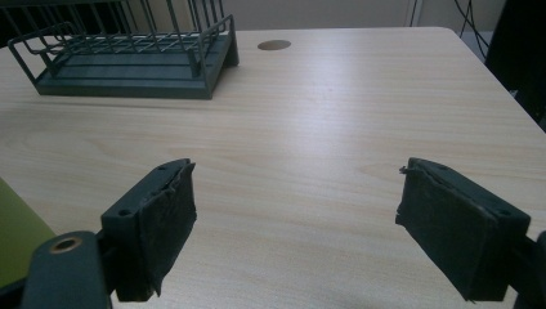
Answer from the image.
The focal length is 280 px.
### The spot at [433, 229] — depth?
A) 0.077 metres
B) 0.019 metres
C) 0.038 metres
A) 0.077 metres

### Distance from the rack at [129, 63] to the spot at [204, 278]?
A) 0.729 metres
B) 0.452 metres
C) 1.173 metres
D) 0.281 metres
D) 0.281 metres

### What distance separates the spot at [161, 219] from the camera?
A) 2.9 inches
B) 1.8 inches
A) 2.9 inches

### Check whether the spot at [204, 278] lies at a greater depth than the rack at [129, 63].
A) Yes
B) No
B) No

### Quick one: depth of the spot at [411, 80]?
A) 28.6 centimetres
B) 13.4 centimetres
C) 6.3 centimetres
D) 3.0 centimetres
A) 28.6 centimetres

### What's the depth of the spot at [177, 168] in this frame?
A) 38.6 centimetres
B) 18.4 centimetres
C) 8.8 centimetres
C) 8.8 centimetres

